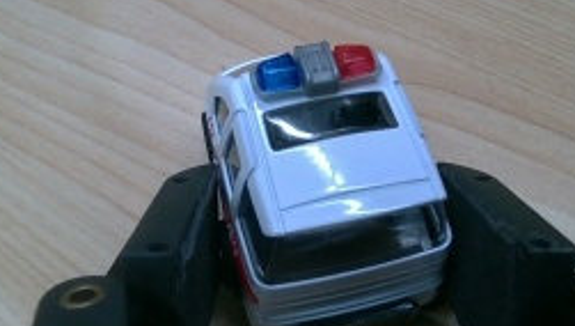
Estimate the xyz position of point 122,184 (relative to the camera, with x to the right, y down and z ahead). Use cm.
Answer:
(-4.0, 0.5, 12.0)

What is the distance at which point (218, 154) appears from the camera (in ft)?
0.308

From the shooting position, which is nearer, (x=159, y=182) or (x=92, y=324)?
(x=92, y=324)

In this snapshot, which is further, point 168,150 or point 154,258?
point 168,150

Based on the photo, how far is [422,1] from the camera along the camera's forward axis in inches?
6.08

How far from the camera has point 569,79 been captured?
13.8 cm

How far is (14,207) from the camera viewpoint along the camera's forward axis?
0.116 meters

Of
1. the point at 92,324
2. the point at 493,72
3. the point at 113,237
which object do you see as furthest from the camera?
the point at 493,72

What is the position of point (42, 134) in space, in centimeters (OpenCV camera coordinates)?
(-6.3, -0.7, 12.7)

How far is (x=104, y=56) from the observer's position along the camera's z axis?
14.2 centimetres

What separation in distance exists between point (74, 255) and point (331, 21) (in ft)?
0.314

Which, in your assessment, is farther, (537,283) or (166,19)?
(166,19)

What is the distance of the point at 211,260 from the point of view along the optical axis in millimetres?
85

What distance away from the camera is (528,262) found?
0.215 feet

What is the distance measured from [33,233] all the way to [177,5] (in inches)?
3.12

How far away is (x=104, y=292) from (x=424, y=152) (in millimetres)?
53

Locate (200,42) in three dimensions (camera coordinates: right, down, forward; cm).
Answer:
(-2.5, -3.5, 14.5)

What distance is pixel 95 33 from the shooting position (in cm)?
14.6

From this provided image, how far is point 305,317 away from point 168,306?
24mm

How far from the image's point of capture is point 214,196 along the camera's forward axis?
9.0 centimetres

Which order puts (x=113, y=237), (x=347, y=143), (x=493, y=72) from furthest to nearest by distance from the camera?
(x=493, y=72) → (x=113, y=237) → (x=347, y=143)

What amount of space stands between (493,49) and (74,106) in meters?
0.118

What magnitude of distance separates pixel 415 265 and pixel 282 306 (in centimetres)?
2.2
